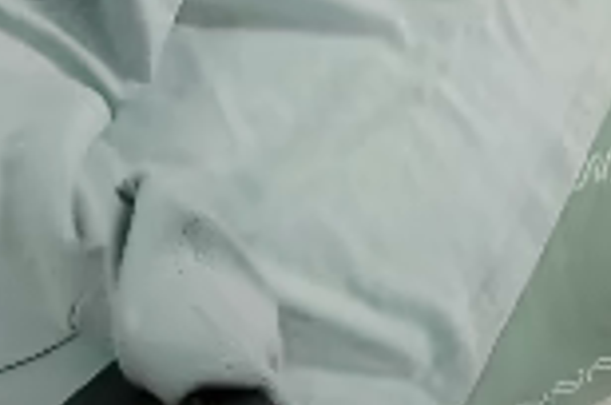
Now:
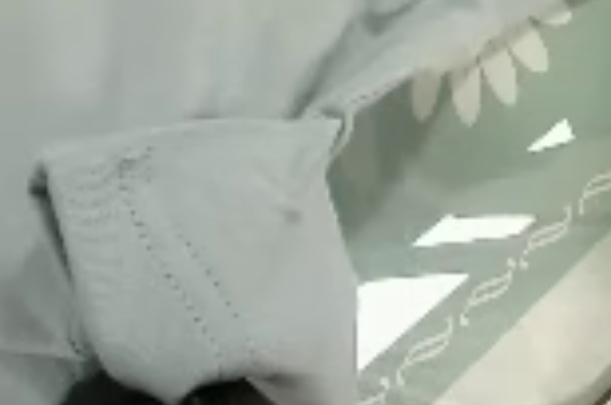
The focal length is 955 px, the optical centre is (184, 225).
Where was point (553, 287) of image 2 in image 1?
out of view
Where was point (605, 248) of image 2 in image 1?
out of view
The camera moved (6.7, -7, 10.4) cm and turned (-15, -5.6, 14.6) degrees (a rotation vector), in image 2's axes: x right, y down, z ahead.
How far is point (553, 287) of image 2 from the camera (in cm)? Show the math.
In image 1: out of view, so can't triangulate
Depth by eye: about 36.3 cm
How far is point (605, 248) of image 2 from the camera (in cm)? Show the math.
In image 1: out of view, so can't triangulate
Depth by eye: about 37.5 cm
